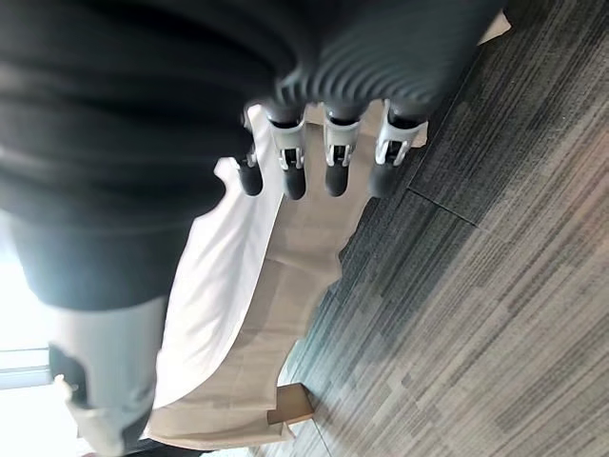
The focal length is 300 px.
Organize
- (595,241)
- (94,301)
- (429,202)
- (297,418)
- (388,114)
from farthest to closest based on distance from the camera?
(297,418)
(429,202)
(595,241)
(388,114)
(94,301)

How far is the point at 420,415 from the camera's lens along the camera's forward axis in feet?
2.317

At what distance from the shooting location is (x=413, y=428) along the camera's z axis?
0.720m

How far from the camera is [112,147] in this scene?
0.166ft

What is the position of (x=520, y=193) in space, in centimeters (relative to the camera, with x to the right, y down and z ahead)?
(42.2, -8.9, 55.0)

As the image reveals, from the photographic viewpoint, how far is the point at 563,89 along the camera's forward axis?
49.8 cm

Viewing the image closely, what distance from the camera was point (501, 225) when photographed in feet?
1.884

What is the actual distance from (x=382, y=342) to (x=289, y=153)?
0.757 m

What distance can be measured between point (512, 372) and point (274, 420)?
0.681m

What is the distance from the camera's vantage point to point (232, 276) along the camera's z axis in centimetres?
50.6

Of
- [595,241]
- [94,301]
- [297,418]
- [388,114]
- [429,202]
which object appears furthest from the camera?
[297,418]

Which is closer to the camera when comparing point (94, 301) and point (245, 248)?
point (94, 301)

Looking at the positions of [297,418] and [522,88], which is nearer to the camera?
[522,88]

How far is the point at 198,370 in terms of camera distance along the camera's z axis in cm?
56.4

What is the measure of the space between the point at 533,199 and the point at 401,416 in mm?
573

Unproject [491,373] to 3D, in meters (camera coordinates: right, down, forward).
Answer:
(0.392, 0.254, 0.585)

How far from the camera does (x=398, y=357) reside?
0.755 m

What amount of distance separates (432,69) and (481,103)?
0.680 metres

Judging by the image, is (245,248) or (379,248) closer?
(245,248)

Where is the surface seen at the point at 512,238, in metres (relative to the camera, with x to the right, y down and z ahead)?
(0.413, -0.008, 0.559)

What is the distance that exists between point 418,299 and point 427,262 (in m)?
0.092

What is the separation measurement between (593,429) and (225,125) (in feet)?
2.307

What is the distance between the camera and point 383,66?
6.9 centimetres
